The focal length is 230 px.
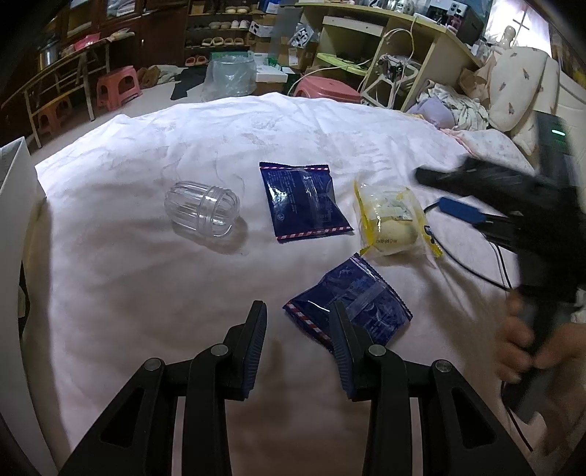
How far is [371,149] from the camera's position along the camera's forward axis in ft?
1.011

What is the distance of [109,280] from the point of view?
0.133 metres

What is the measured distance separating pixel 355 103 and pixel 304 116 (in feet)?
2.023

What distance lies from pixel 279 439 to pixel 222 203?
0.171 metres

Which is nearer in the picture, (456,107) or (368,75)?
(456,107)

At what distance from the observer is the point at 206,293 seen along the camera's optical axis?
0.152m

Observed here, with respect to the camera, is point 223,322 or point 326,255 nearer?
point 223,322

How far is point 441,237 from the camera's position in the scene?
24.6 centimetres

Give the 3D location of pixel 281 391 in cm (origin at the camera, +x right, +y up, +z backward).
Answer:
(-1.0, -9.2, -12.7)

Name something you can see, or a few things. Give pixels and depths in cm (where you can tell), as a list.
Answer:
- clear ribbed jar (201,208)
- white bedspread (147,293): 13.9 cm
- yellow snack bag (391,223): 19.5 cm
- crumpled blue packet (347,303)

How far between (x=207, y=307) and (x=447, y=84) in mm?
1027

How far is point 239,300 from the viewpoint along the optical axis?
0.155m

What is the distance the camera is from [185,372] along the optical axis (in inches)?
2.68

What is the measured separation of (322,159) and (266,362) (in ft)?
0.757

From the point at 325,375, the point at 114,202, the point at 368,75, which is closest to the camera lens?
the point at 325,375

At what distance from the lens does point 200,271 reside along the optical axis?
0.159m

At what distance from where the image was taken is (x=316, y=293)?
16.5 centimetres

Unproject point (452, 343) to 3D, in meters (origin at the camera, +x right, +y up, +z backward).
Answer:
(0.153, -0.090, -0.169)
